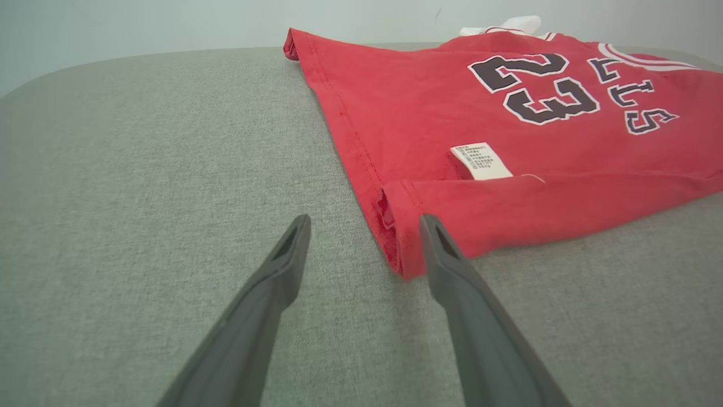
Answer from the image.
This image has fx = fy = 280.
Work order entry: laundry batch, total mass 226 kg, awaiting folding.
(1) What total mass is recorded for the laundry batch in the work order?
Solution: 226 kg
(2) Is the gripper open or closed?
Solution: Open
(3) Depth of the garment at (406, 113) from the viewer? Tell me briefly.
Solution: Looks like 8.2 inches.
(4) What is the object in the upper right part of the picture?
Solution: It is a red sports jersey with black and white lettering.
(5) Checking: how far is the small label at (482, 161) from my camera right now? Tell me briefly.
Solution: 6.5 inches or so.
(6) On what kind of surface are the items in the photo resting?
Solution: A grey-green, fabric-like surface
